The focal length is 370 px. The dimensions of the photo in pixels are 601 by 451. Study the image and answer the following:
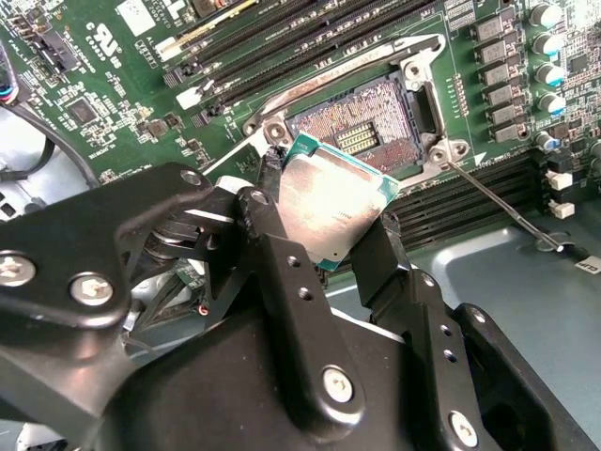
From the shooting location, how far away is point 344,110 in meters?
0.18

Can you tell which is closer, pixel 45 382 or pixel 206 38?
pixel 45 382

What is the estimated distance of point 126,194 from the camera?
0.09 meters

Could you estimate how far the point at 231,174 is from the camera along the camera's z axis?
206 millimetres

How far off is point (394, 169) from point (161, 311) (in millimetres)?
210

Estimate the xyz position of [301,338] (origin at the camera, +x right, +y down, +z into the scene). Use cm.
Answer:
(0.0, 2.2, 7.0)

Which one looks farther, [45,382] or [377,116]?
[377,116]

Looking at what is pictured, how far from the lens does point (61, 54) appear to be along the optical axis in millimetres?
168

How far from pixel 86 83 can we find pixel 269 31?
0.304 feet

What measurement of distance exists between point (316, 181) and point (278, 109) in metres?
0.06

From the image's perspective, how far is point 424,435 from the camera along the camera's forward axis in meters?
0.07

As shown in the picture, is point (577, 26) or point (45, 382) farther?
point (577, 26)

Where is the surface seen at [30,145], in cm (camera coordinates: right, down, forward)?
(-15.5, -4.5, 21.2)

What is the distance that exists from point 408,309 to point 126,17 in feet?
0.55

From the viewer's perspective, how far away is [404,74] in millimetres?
169

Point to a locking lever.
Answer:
(493,197)

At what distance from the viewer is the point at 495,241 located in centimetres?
22.6

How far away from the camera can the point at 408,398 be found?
76 mm

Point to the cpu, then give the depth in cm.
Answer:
[333,197], 14.0 cm
